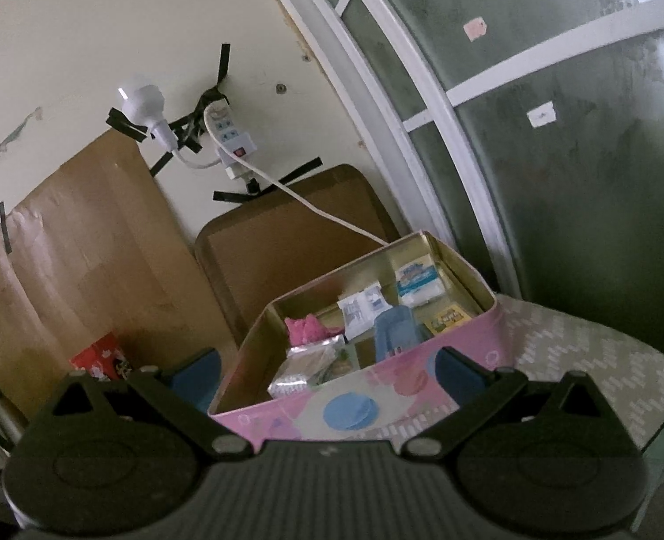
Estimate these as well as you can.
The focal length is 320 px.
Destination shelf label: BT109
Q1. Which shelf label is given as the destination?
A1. The destination shelf label is BT109.

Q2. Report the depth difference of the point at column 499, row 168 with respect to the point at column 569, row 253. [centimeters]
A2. 5.2 centimeters.

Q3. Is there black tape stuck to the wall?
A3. Yes, there are strips of it.

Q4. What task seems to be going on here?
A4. The gripper seems to be reaching toward an open container of small items, perhaps to pick something up or put something in.

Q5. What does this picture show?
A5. A robot gripper's two dark jaws face an open pink tin holding small packets and other items, with a wall, a taped-up power strip and framed glass panels behind it.

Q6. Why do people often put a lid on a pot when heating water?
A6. A lid traps heat and steam, so the water boils faster.

